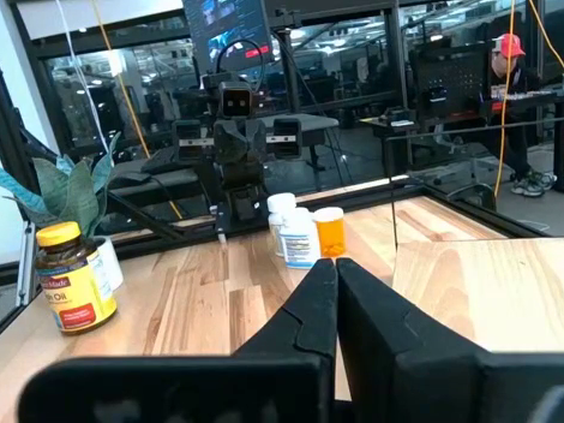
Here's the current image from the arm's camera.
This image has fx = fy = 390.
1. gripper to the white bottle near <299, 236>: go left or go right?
Left
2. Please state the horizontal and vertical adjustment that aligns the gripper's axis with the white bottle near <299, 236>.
Left 16 mm, down 176 mm
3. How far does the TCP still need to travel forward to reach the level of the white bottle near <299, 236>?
407 mm
